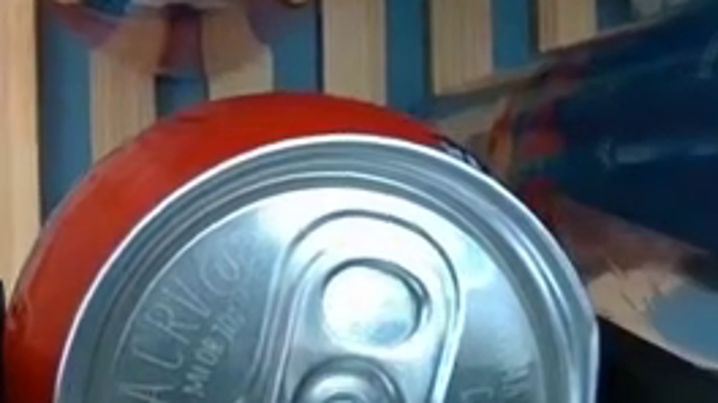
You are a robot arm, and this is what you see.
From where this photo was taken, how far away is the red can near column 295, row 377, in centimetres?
7.8cm

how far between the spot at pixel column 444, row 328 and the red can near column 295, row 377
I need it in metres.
0.014m

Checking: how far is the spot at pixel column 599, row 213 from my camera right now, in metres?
0.118m

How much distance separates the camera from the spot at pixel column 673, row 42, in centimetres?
11.1cm

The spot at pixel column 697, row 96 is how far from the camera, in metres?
0.101m

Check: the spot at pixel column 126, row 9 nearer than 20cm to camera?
yes

